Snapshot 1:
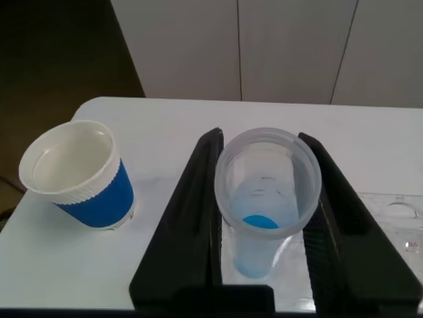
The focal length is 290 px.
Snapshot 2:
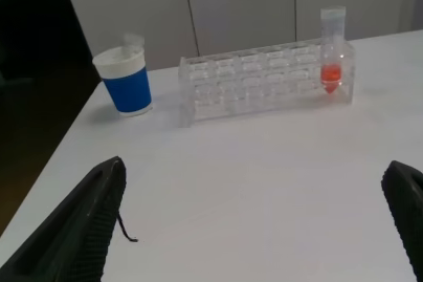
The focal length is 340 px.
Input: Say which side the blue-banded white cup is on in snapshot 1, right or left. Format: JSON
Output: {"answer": "left"}
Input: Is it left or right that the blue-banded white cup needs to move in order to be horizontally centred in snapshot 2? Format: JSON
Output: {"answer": "right"}
